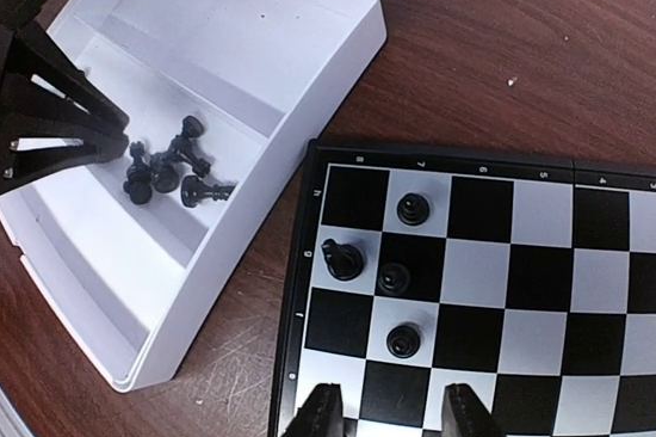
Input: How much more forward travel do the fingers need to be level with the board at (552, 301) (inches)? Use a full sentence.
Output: In the gripper's forward direction, the gap from the tips to the board at (552, 301) measures 3.1 inches.
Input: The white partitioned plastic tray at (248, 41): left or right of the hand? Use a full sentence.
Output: The white partitioned plastic tray at (248, 41) is positioned to the gripper's left.
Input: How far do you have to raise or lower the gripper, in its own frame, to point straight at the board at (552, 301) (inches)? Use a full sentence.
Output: The TCP, moving up or down in the gripper frame to center on the board at (552, 301), needs to go 1.4 inches down.
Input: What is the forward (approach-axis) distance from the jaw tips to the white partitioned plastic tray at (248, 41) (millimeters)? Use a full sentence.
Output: Counting only the direction the gripper points, the white partitioned plastic tray at (248, 41) is ahead of the jaw tips by 212 millimeters.
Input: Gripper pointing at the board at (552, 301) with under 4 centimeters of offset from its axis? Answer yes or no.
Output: no
